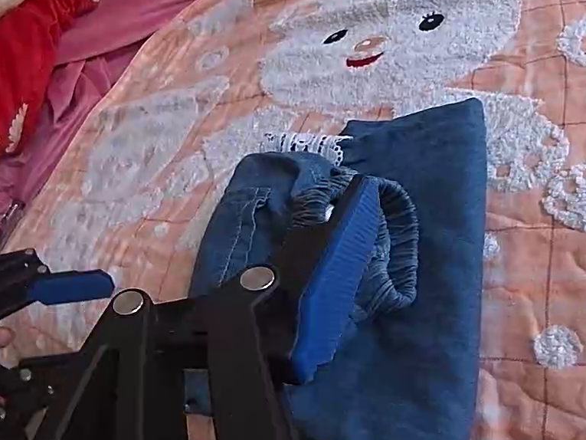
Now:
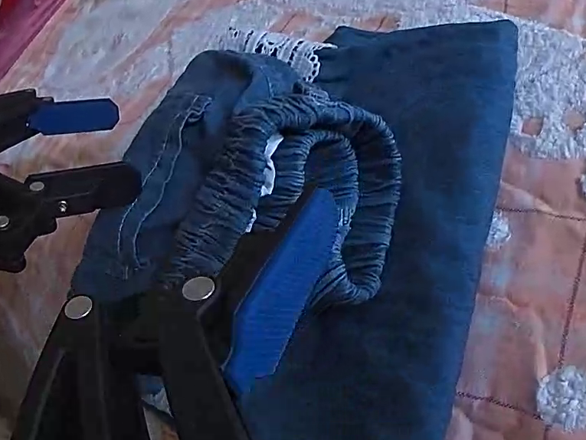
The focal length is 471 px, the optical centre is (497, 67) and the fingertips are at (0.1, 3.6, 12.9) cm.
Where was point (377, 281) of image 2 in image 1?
[414, 290]
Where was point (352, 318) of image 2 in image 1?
[401, 320]
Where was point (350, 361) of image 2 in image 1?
[404, 349]
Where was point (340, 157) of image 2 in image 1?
[373, 212]
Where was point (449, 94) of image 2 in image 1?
[442, 160]
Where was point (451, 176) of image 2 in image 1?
[452, 215]
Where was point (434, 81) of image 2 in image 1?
[430, 152]
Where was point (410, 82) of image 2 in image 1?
[413, 156]
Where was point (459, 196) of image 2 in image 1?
[460, 227]
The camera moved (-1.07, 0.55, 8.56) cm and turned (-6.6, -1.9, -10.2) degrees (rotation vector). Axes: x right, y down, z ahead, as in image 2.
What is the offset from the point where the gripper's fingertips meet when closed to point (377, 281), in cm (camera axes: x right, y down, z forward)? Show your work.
In image 1: (414, 290)
Lens distortion: too large to triangulate
Estimated depth ≈ 15.0 cm
Right of the camera ≈ -4.2 cm
Down from the camera ≈ 7.5 cm
Offset = (right, down, depth) − fingertips = (-4.2, 7.5, 15.0) − (0.1, 3.6, 12.9) = (-4.3, 3.9, 2.1) cm
Between the fingers? no
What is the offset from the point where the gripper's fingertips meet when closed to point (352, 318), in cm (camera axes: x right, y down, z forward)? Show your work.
In image 1: (401, 320)
Lens distortion: large, but it has little effect on this depth
With the camera's turn undone = (401, 320) rotated by (6.6, 1.9, 10.2) degrees = (385, 235)
Disparity in y = 235 − 318 = -83 px
Pixels from centre = 235 − 67 = 168 px
Depth = (focal length × move down − pixels from centre × move ahead) / disparity = (471 × 0.55 − 168 × 8.56) / (-83) = (259.05 − 1438.08) / (-83) = -1179.03 / (-83) = 14.2 cm
Right of the camera ≈ -5.1 cm
Down from the camera ≈ 8.7 cm
Offset = (right, down, depth) − fingertips = (-5.1, 8.7, 14.2) − (0.1, 3.6, 12.9) = (-5.2, 5.1, 1.3) cm
Between the fingers? no
